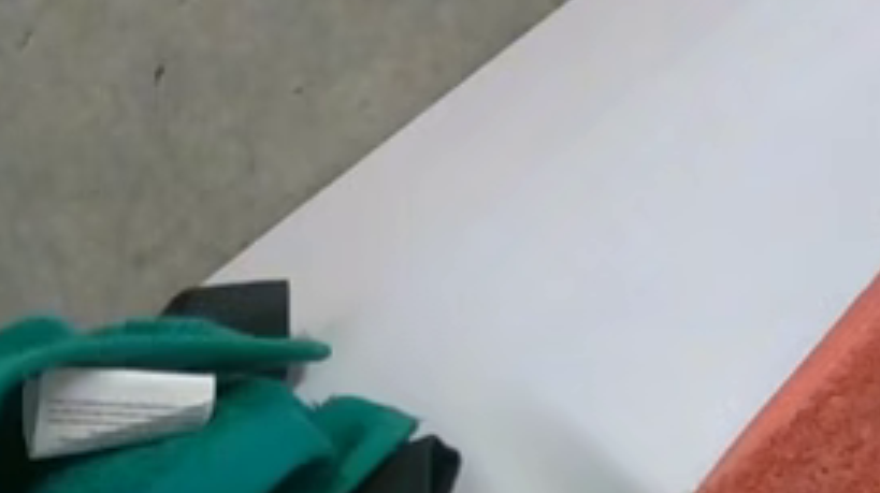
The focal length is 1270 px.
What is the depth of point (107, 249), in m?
0.654
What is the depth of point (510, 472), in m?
0.350
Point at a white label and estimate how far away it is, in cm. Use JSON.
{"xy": [78, 407], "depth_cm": 33.6}
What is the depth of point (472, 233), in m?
0.502
